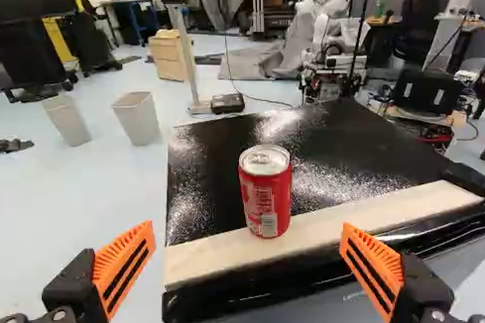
Depth estimate for the red can, please. [mm] Reply in plain English.
The distance between the lens and the red can is 231 millimetres.
Determine the physical width of the red can. [mm] Reply in plain English.
The estimated width of the red can is 51 millimetres.
The red can: how long (mm)? Reply in plain English.
End to end, the red can spans about 111 millimetres.
